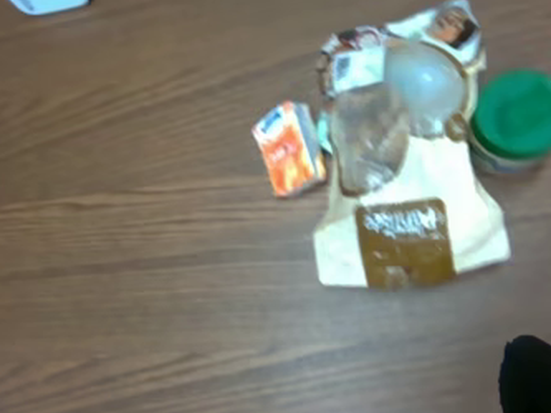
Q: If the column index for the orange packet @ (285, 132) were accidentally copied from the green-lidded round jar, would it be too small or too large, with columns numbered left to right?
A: too large
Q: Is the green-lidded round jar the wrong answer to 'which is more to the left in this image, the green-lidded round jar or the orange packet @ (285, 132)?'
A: yes
